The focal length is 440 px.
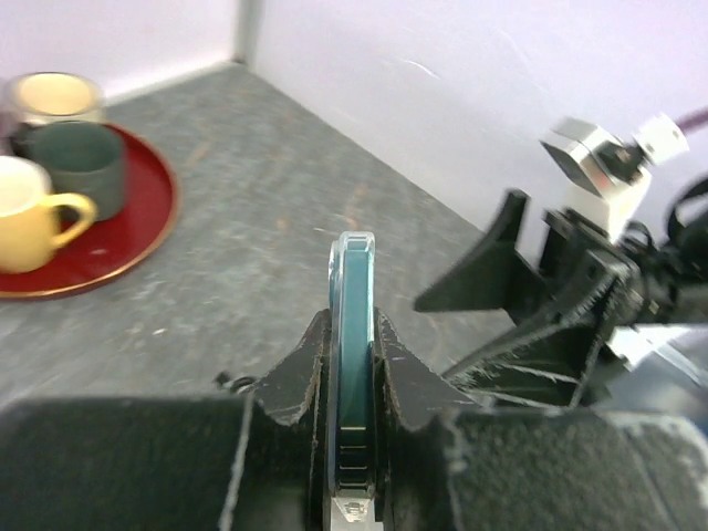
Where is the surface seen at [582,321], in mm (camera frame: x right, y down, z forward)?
(125, 31, 242)

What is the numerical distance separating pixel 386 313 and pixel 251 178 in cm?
29.6

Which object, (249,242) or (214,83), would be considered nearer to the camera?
(249,242)

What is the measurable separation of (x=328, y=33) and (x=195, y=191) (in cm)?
39.2

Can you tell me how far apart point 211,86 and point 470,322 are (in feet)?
1.998

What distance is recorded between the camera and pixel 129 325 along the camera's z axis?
47.0cm

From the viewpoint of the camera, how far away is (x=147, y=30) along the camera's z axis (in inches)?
26.90

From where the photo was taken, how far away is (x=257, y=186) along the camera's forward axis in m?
0.663

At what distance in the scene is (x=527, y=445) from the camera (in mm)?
32

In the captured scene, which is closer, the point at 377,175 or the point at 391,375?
the point at 391,375

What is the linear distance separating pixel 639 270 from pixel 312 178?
0.525 m

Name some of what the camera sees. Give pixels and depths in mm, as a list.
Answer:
- phone (351, 321): 113 mm

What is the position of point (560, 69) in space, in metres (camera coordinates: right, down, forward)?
(0.287, -0.284, 0.616)

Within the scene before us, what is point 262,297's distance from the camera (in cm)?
54.6

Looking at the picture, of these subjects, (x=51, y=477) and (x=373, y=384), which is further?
(x=373, y=384)

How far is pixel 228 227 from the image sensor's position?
596 mm

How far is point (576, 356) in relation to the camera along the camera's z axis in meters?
0.254

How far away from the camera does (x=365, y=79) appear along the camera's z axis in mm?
780
